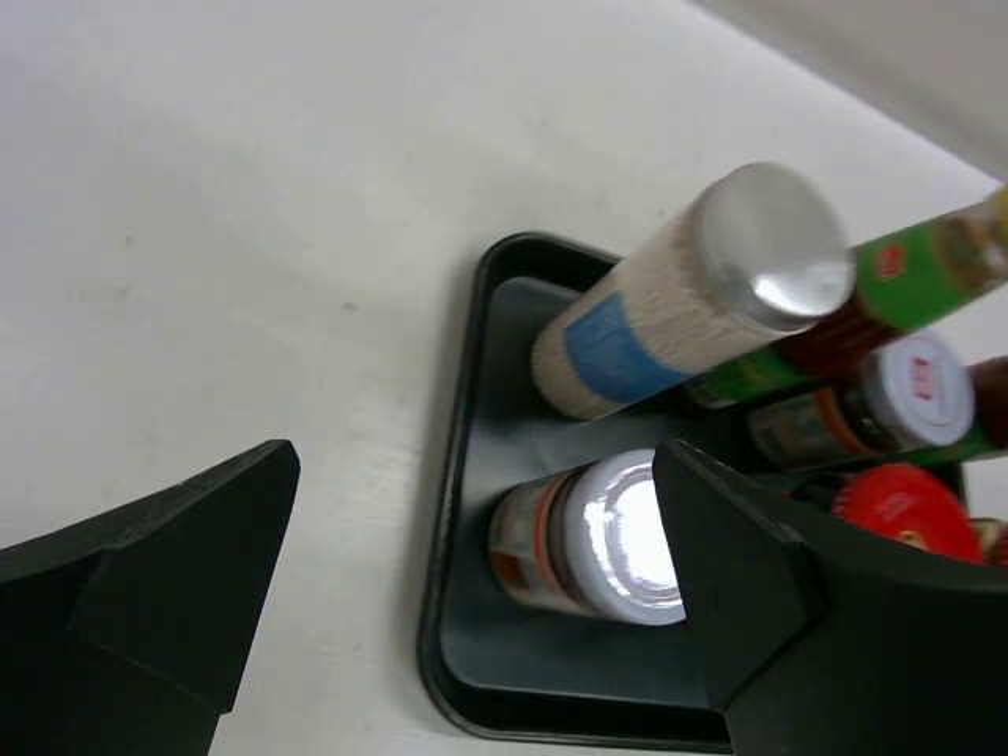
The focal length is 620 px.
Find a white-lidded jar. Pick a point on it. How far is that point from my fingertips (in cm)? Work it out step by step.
Where the fingertips would meet: pixel (473, 455), depth ≈ 14.9 cm
White-lidded jar: pixel (578, 547), depth ≈ 20.5 cm
Forward = object depth - fingertip depth = 20.5 - 14.9 = 5.6 cm
Right of the fingertips ≈ 3.4 cm
Down from the fingertips ≈ 3.7 cm
Straight-line distance = √(forward² + right² + down²) = √(5.6² + 3.4² + 3.7²) = 7.5 cm
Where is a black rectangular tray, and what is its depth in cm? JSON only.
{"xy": [512, 673], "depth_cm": 28.0}
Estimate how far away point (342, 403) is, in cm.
28.7
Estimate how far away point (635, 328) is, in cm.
24.0
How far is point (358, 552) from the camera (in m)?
0.272
